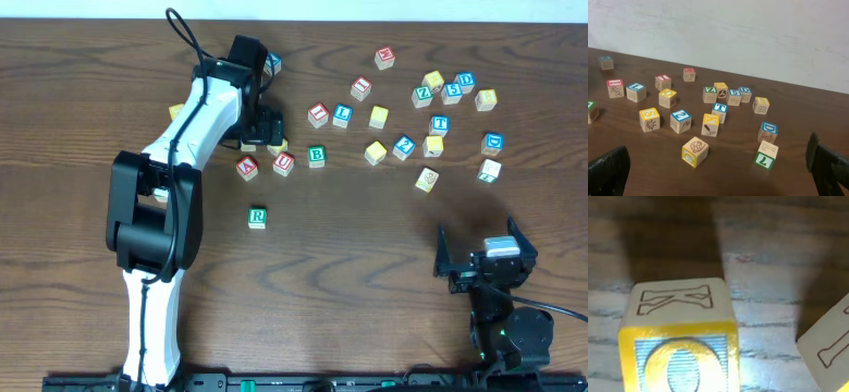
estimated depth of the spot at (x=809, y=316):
13 cm.
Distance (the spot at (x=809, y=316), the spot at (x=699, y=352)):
5 cm.
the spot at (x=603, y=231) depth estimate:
11 cm.
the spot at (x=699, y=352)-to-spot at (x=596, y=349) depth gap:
3 cm.
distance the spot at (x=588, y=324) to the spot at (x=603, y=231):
3 cm.
